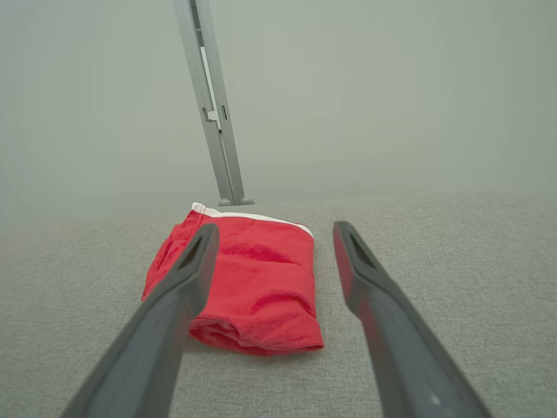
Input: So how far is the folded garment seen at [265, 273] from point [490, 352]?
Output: Approx. 18.0cm
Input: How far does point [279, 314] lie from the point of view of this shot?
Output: Approx. 21.6cm
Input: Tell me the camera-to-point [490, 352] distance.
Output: Approx. 21.4cm
